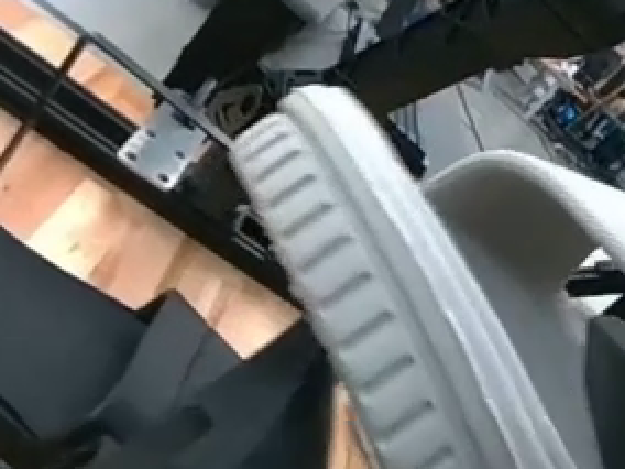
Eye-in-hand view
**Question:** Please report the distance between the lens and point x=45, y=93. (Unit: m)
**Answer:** about 0.567 m

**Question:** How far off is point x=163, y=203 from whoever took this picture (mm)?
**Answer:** about 604 mm

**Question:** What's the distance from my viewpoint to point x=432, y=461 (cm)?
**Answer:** about 8.6 cm

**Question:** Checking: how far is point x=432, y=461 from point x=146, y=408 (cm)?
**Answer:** about 22.5 cm

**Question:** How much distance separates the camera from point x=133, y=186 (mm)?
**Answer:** about 600 mm

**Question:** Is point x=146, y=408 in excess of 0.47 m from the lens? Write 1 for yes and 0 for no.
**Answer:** 0

